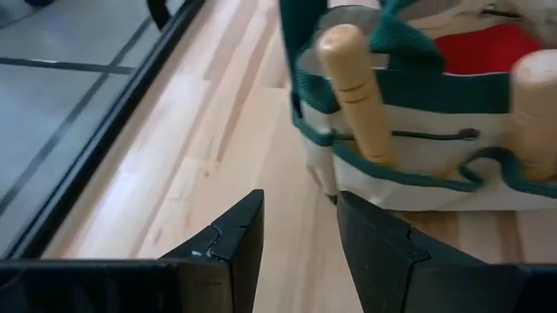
Q1. Find the difference in distance from the camera, the spot at pixel column 245, row 91 versus the spot at pixel column 155, row 235. Report lengths in cm.
A1. 8.7

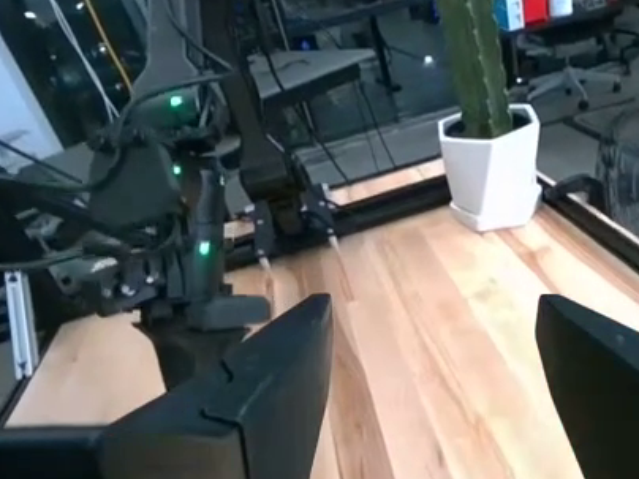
Q2. Find the difference in distance from the camera, the spot at pixel column 46, row 32 versus the spot at pixel column 399, row 339. Report lengths in cm.
A2. 278.7

